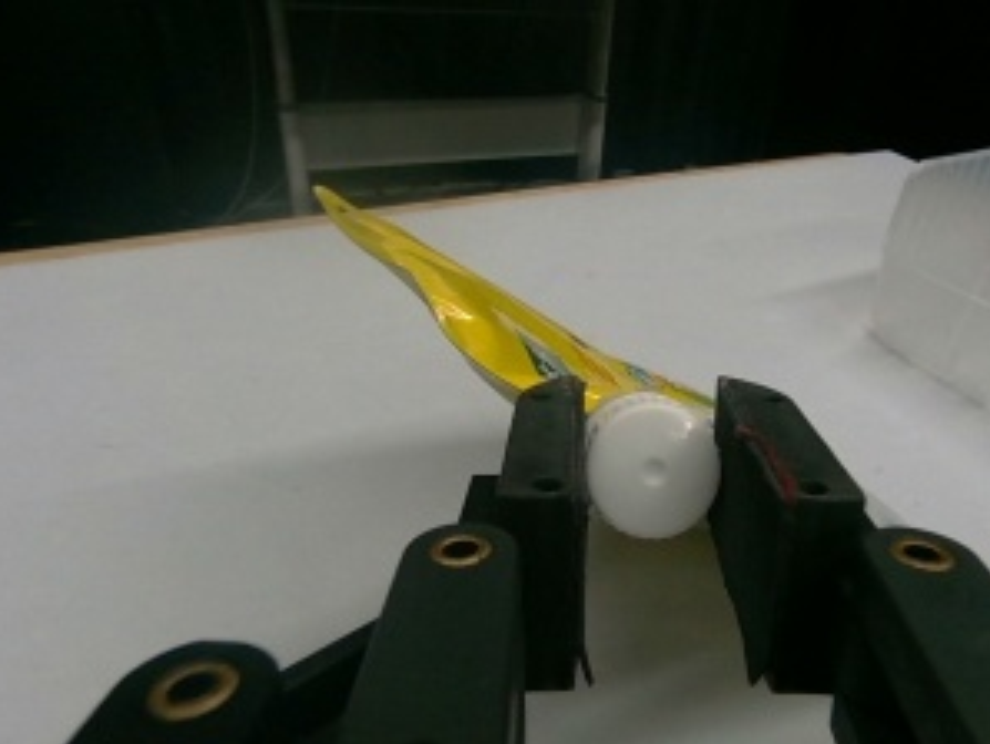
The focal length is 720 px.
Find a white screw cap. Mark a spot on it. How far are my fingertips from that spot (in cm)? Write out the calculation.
Where the fingertips would meet: at (640, 446), depth ≈ 11.4 cm
White screw cap: at (652, 456), depth ≈ 10.0 cm
Forward = object depth - fingertip depth = 10.0 - 11.4 = -1.4 cm
Right of the fingertips ≈ 0.1 cm
Down from the fingertips ≈ 0.0 cm
Total distance = √(forward² + right² + down²) = √((-1.4)² + 0.1² + 0.0²) = 1.4 cm
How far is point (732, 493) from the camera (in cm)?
9.6
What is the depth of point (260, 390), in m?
0.321
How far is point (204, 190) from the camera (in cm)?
166.0
